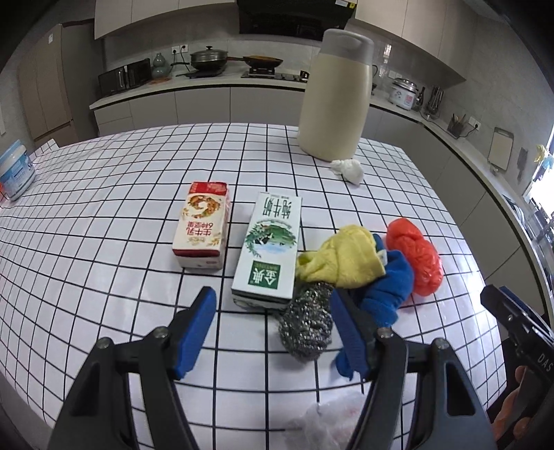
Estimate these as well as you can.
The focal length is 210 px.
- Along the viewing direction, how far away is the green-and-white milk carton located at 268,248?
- Around 20 cm
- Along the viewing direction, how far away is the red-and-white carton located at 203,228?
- Around 22 cm
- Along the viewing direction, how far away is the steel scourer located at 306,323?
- Around 16 cm
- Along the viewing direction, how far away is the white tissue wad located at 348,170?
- Around 34 cm
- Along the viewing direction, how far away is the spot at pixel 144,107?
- Around 126 cm
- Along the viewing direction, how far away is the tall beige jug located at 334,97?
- Around 29 cm
